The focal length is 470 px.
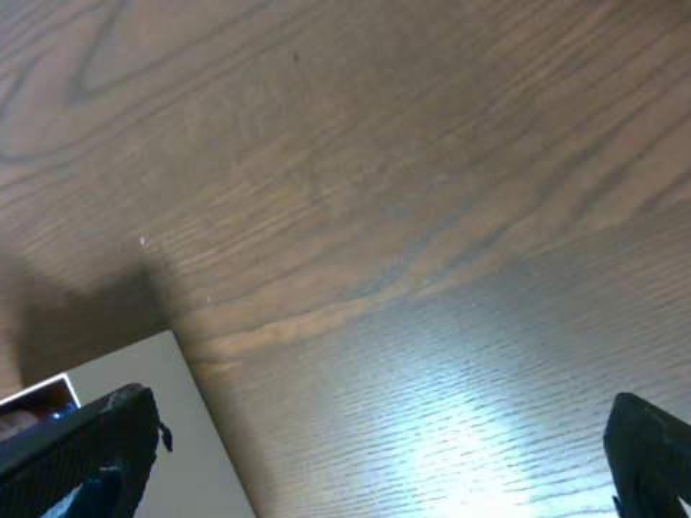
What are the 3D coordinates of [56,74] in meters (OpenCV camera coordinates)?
(-0.227, -0.146, 0.381)

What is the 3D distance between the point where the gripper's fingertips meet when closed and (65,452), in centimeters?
5.3

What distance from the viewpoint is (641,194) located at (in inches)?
9.77

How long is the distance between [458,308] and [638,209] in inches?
4.65

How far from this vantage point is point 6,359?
1.478 ft

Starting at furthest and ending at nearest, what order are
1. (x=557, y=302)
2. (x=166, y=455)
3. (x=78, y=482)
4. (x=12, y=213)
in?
1. (x=12, y=213)
2. (x=166, y=455)
3. (x=557, y=302)
4. (x=78, y=482)

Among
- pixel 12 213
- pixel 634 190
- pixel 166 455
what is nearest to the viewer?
pixel 634 190

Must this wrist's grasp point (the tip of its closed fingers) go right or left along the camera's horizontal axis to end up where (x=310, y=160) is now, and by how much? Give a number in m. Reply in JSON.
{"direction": "left", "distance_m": 0.029}

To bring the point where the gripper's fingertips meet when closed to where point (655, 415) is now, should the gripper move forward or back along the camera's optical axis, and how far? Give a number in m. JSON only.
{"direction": "back", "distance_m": 0.018}

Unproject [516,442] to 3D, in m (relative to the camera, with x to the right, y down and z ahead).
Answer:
(0.110, 0.118, 0.293)

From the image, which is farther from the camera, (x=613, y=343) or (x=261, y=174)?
(x=261, y=174)

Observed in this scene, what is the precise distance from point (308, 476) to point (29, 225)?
31.7cm

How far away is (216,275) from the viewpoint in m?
0.356

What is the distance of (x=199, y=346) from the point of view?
370mm

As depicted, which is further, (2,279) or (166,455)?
(2,279)

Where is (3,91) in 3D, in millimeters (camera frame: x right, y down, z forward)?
(-283, -139, 403)

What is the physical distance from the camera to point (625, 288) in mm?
258

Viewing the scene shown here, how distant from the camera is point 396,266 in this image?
305mm

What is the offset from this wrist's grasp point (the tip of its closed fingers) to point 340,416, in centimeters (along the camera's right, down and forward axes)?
(-0.9, 7.9, 24.1)

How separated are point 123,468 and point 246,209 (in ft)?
0.862

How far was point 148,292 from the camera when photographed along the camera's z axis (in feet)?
1.248

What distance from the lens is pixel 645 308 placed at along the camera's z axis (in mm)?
256

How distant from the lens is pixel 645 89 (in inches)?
9.46

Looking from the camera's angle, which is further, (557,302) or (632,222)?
(557,302)

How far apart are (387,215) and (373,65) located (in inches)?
3.71

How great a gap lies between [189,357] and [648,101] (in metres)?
0.356

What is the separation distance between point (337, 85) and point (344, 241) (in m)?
0.101
